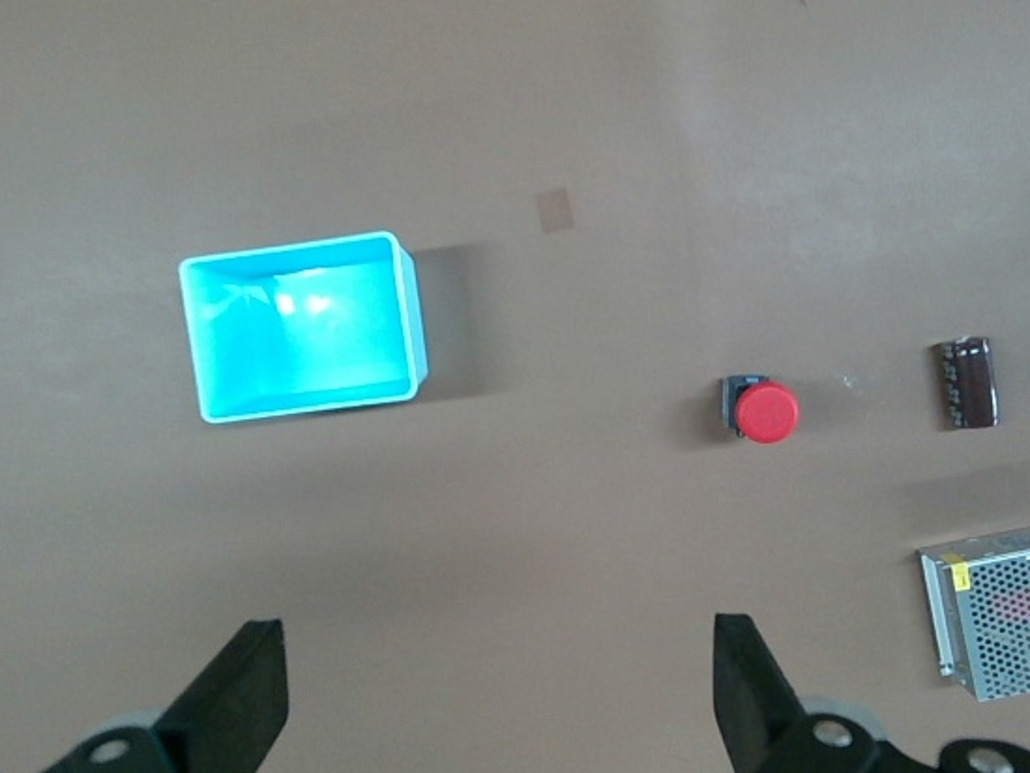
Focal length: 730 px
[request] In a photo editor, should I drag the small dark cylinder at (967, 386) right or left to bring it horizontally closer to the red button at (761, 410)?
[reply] left
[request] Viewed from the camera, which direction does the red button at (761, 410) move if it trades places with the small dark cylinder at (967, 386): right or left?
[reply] right
